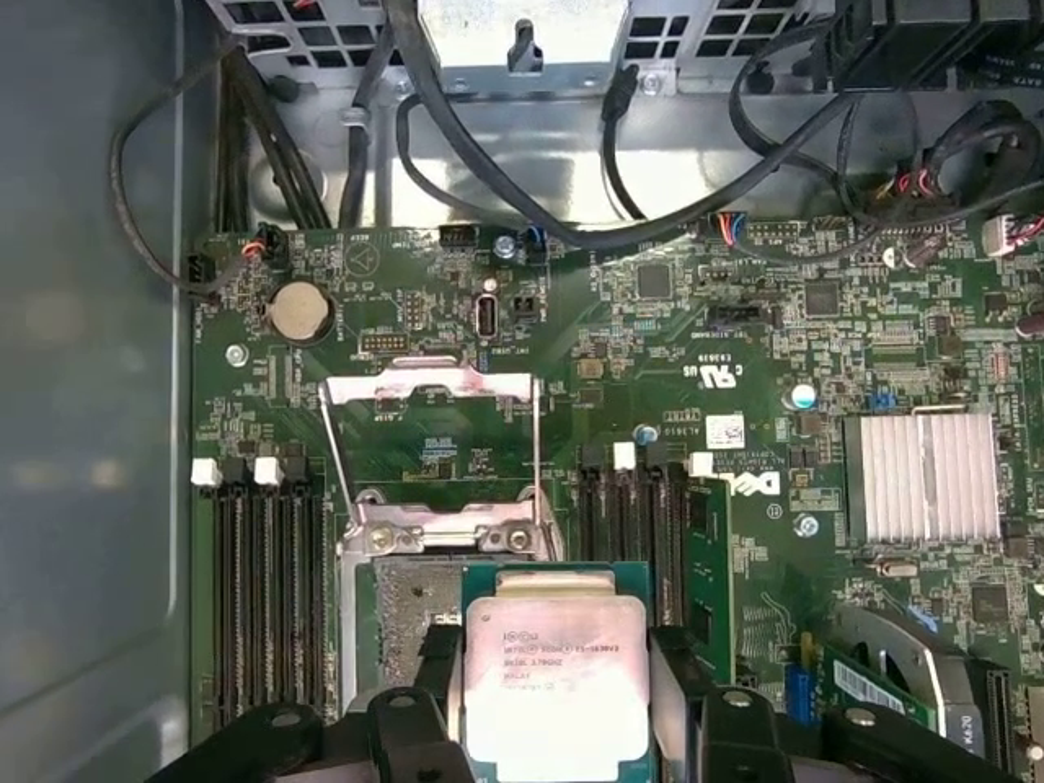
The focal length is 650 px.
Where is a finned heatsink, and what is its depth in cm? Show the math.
Pixel: (922, 472)
Endpoints: (919, 414), (924, 540)
Size in pixels = sqrt((924 - 919)^2 + (540 - 414)^2) = 126 px
Real size ≈ 4.1 cm
Distance = focal length * real size / size in pixels = 650 * 4.1 / 126 = 21.2 cm
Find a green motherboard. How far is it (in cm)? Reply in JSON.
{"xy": [697, 366], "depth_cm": 22.3}
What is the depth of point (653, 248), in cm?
22.6
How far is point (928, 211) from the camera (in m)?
0.221
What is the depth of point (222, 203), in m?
0.242
